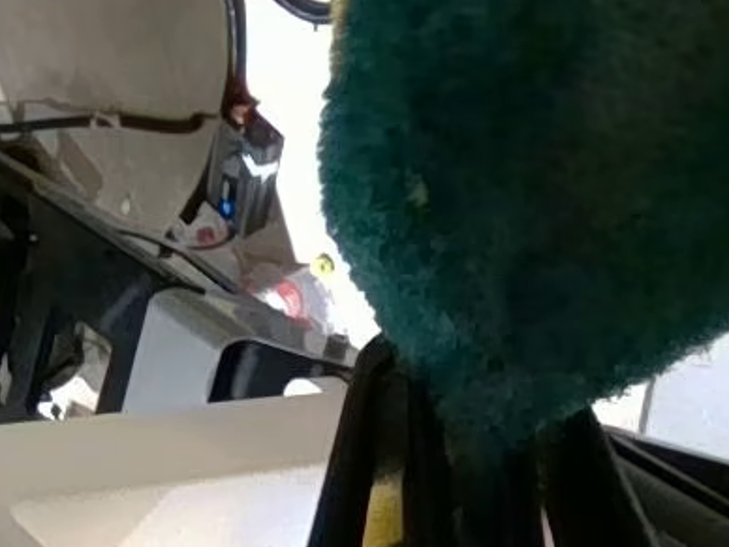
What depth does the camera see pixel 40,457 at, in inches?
I'd say 13.4 in.
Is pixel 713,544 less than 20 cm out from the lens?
No
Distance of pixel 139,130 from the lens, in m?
It's 2.207 m away.
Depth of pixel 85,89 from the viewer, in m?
I'd say 2.324 m.
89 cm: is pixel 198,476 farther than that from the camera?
No
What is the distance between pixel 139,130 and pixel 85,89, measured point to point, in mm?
My estimate is 193 mm.
